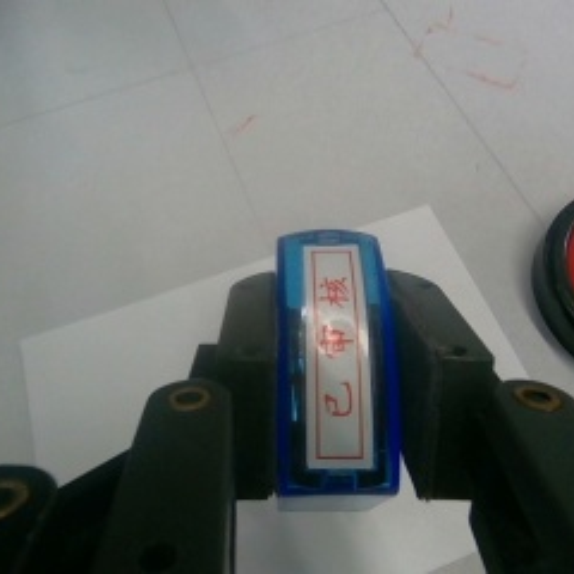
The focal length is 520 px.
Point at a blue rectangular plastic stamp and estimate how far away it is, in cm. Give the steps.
Pixel: (338, 438)
Endpoints: (338, 233), (338, 508)
Apparent span = 508 − 233 = 275 px
True span ≈ 4.8 cm
Depth = focal length × true span / apparent span = 520 × 4.8 / 275 = 9.1 cm
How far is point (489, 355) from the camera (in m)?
0.075
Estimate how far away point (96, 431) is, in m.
0.158
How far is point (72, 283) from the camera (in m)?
0.180
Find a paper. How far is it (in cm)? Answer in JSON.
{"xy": [99, 362], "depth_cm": 16.7}
